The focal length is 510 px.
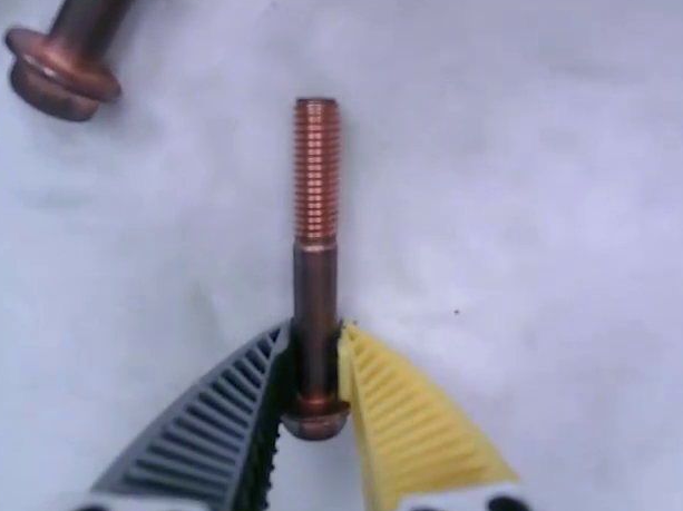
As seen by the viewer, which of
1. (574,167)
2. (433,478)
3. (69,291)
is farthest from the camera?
(69,291)

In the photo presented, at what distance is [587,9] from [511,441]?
4.02 inches

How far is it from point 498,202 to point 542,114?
1.9 cm

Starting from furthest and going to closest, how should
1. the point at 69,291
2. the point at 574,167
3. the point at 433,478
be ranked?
the point at 69,291
the point at 574,167
the point at 433,478

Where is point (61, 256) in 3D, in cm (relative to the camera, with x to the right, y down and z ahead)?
(-6.7, 0.0, 12.1)

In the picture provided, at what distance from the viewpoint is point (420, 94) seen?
100 mm

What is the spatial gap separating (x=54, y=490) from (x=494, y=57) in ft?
0.560

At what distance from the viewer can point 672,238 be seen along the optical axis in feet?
0.357

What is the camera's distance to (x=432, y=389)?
0.100m

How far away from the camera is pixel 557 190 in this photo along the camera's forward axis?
0.106m

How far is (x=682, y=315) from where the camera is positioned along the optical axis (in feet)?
0.380

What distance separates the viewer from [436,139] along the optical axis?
10.4 cm

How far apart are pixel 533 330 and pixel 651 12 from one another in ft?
0.225

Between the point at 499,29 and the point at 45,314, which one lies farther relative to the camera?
the point at 45,314

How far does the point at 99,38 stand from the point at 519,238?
0.306ft

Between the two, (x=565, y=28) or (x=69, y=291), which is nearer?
(x=565, y=28)

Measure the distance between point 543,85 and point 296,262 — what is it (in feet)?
0.198

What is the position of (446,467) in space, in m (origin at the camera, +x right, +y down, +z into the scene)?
(0.017, 0.035, 0.084)

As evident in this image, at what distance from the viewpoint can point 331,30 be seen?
97mm

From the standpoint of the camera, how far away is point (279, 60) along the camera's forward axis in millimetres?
99

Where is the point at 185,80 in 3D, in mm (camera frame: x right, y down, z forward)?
(-32, -35, 102)

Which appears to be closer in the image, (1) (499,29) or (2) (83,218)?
(1) (499,29)

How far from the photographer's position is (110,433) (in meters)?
0.143
